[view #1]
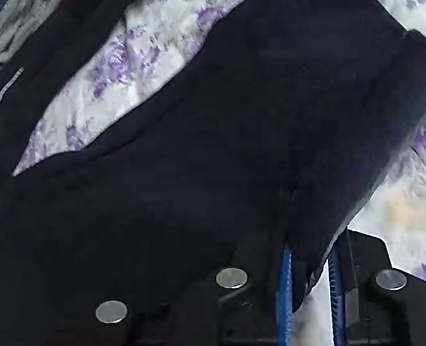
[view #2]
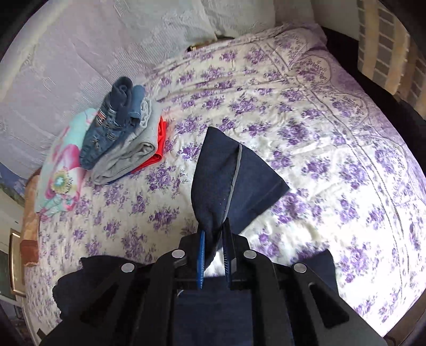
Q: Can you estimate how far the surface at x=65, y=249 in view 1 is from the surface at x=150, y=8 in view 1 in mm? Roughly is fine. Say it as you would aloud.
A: Two hundred ten millimetres
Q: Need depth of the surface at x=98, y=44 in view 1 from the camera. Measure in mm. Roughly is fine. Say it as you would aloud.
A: Three hundred fifty millimetres
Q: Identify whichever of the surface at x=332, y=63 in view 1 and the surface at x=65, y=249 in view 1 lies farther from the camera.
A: The surface at x=65, y=249 in view 1
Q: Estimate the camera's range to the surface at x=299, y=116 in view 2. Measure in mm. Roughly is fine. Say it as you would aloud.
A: Three hundred thirty-six millimetres
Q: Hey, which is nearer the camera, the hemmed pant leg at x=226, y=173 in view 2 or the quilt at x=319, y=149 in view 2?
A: The hemmed pant leg
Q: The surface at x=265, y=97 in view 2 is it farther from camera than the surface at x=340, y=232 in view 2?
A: Yep
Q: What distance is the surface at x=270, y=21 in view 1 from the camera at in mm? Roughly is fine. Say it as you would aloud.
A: One hundred ninety-four millimetres
